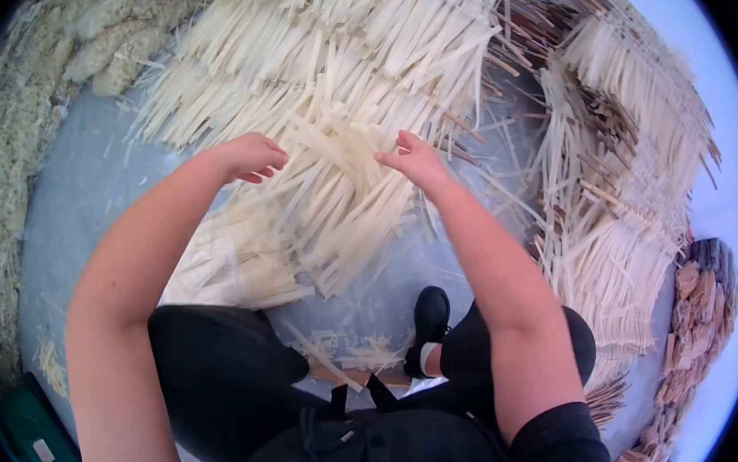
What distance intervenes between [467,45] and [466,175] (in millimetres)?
396

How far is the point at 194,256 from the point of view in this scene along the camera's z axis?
0.505 m

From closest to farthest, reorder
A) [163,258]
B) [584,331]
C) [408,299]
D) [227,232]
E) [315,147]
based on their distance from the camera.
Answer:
[163,258], [584,331], [227,232], [315,147], [408,299]

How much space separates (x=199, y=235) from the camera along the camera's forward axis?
52.1 centimetres

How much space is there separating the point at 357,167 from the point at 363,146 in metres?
0.055

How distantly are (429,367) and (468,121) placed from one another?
705 mm

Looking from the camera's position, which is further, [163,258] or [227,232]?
[227,232]

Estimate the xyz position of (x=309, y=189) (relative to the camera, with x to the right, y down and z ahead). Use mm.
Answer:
(-142, -100, 634)

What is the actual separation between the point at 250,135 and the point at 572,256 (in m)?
0.886

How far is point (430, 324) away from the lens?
61.6 cm

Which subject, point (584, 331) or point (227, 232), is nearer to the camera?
point (584, 331)

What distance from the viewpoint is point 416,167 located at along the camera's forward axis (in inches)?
14.52

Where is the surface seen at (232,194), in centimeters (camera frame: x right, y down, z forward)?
(-33.9, -9.2, 60.6)

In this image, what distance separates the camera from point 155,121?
61.3 centimetres

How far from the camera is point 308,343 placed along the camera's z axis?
24.79 inches

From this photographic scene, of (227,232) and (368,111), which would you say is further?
(368,111)

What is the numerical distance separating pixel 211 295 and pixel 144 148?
57.7cm

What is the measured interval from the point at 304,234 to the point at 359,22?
0.610 m

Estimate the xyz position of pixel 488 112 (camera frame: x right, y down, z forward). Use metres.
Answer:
(0.430, -0.422, 0.825)

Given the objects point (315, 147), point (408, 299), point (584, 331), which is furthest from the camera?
point (408, 299)

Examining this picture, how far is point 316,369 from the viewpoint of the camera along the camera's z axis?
61.8 centimetres

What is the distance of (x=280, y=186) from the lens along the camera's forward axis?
624mm

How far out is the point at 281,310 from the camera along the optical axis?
0.625m
